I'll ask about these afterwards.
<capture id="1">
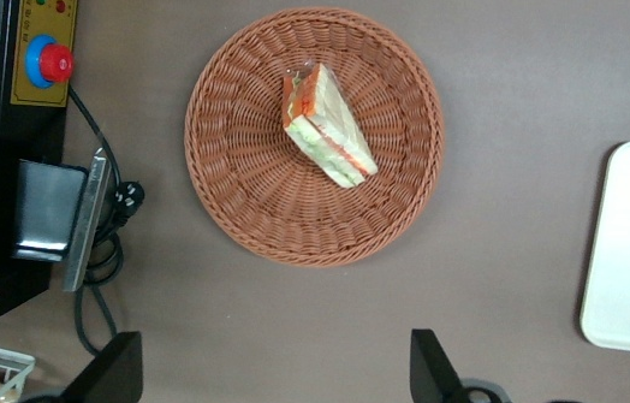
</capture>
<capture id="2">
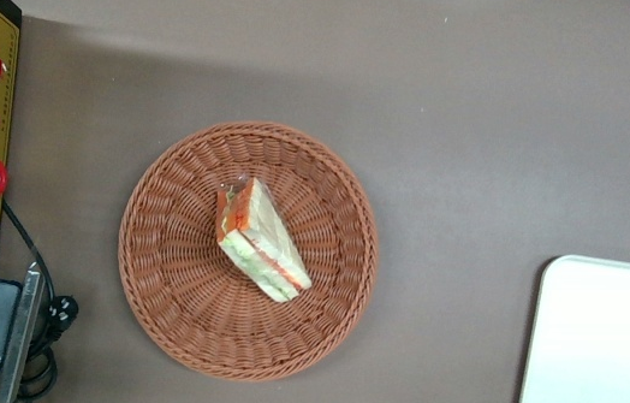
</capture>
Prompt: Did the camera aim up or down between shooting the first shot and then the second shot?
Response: up

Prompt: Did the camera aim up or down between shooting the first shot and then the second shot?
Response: up

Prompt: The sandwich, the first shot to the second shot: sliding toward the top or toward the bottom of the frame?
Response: toward the bottom

